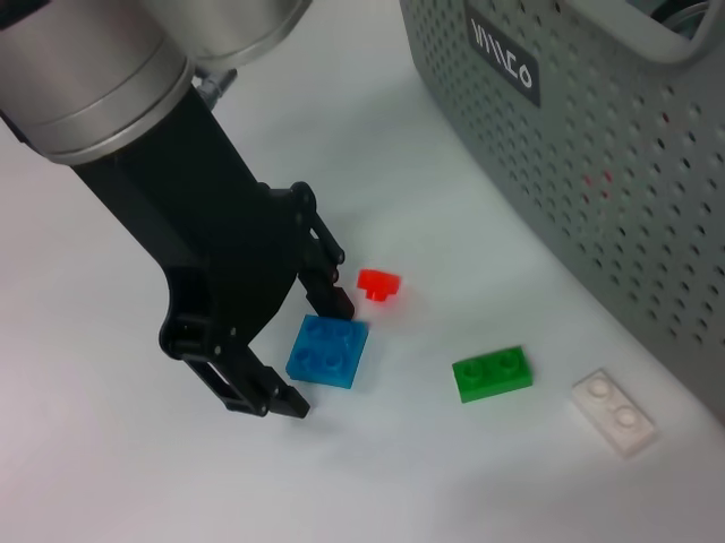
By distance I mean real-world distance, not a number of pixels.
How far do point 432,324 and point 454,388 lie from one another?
0.035 metres

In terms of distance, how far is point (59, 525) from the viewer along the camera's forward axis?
31.1 cm

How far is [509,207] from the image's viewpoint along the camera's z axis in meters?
0.352

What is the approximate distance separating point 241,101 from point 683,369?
0.315 meters

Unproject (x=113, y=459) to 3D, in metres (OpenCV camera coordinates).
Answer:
(-0.120, 0.086, 0.324)

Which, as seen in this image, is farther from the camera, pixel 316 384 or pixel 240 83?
pixel 240 83

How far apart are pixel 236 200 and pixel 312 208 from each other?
54 millimetres

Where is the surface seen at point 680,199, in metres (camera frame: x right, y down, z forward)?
(0.093, -0.023, 0.207)

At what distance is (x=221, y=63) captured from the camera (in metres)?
0.206

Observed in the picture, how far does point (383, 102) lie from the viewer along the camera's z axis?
0.420 meters

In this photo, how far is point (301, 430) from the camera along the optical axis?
1.015 feet

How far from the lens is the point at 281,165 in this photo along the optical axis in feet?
1.343

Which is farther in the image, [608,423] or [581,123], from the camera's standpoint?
[608,423]

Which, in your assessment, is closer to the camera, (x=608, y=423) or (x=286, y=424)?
(x=608, y=423)

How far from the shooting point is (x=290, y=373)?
1.039ft

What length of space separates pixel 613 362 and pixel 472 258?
8.3cm

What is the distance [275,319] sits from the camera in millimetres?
348
